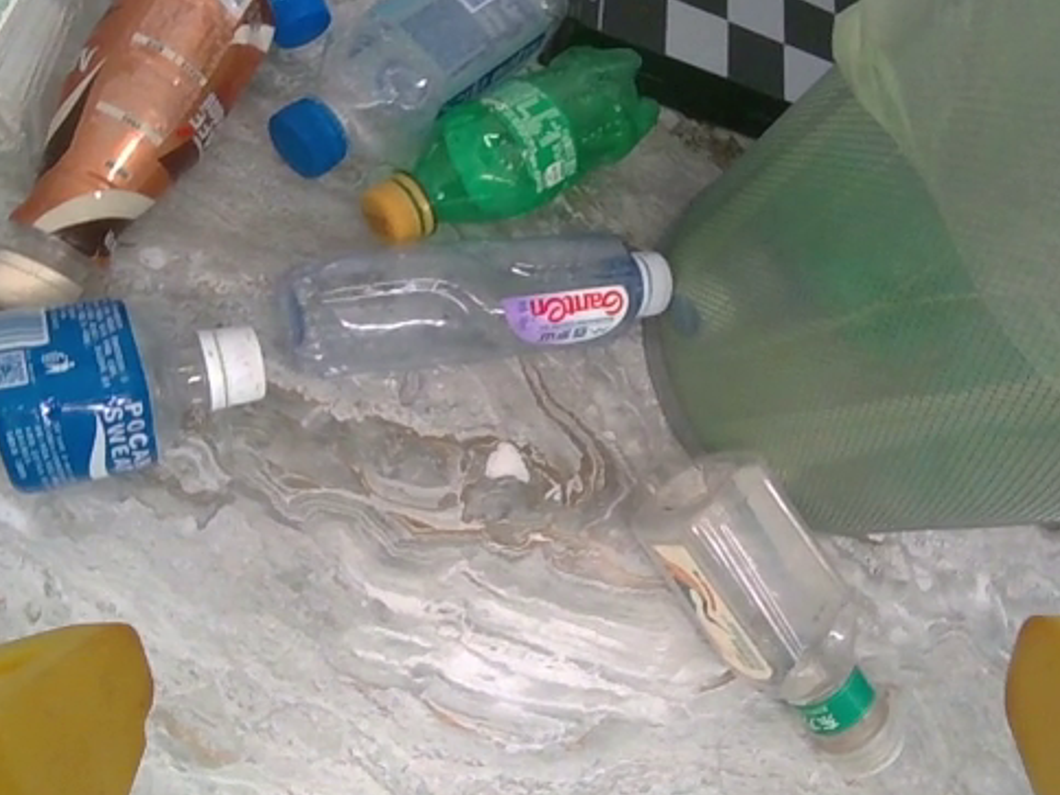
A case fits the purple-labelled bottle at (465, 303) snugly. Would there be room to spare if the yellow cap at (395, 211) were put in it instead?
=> yes
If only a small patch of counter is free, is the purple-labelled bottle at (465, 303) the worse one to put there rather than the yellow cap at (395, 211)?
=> yes
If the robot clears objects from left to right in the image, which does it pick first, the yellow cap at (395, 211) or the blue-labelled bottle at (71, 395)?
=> the blue-labelled bottle
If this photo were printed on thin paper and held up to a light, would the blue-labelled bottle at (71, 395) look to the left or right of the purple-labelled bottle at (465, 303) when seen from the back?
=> right
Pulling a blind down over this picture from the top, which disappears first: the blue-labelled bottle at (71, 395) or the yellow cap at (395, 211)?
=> the yellow cap
